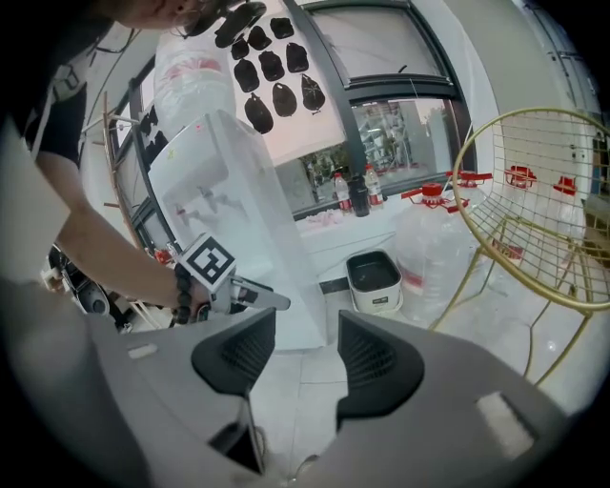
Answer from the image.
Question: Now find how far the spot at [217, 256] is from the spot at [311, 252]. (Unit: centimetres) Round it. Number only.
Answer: 54

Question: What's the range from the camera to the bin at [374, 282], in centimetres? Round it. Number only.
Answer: 59

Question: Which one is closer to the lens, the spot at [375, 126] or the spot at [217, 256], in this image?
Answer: spot at [217, 256]

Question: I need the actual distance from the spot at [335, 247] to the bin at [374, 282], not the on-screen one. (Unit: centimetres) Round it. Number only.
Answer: 24

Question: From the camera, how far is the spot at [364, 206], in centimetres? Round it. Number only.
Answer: 66

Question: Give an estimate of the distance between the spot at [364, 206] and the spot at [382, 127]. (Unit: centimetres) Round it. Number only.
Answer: 62

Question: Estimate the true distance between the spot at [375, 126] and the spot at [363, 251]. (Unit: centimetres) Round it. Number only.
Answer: 81

